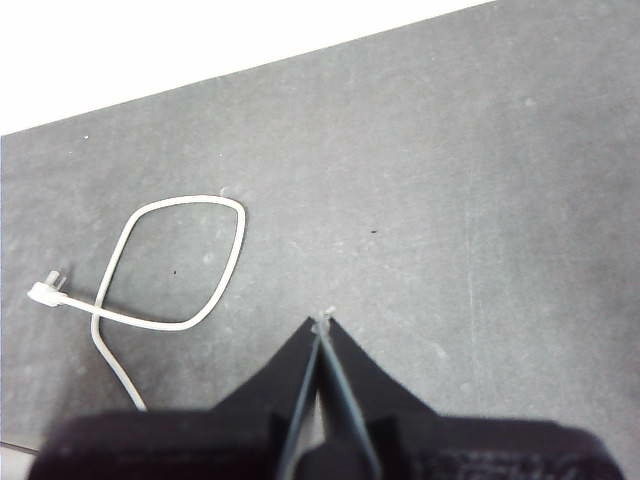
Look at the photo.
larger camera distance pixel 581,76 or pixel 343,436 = pixel 581,76
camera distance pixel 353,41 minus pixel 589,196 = 16.7 cm
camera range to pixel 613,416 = 34.6 cm
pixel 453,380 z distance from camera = 38.4 cm
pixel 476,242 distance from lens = 43.1 cm
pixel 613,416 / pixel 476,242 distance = 17.6 cm
